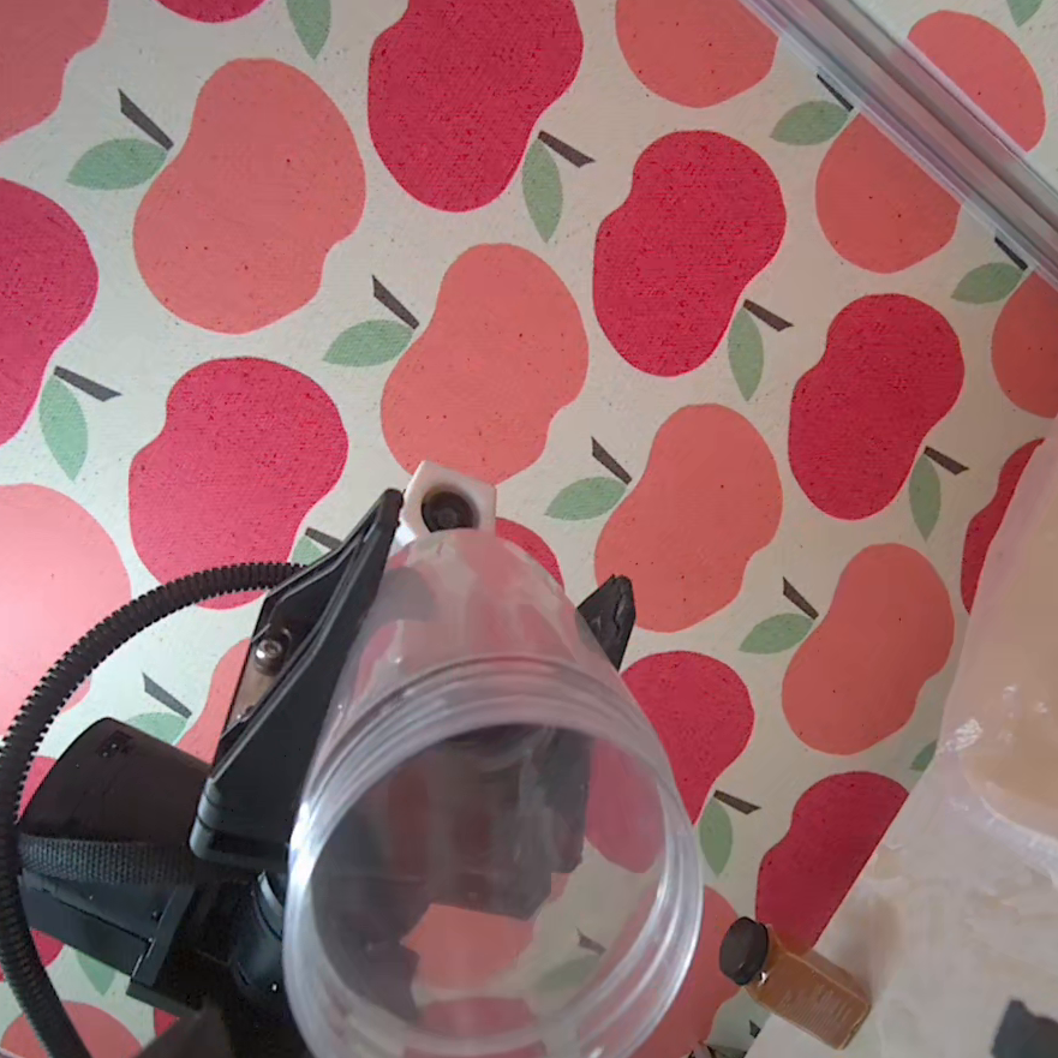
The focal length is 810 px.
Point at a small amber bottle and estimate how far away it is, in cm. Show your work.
Position in the image: (799, 987)
Endpoints: (722, 940), (861, 1022)
Size in pixels = sqrt((861 - 722)^2 + (1022 - 940)^2) = 161 px
True size ≈ 11.8 cm
Depth = focal length * true size / size in pixels = 810 * 11.8 / 161 = 59.4 cm
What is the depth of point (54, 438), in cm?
60.1
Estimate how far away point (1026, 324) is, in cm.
69.6
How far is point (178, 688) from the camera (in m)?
0.644
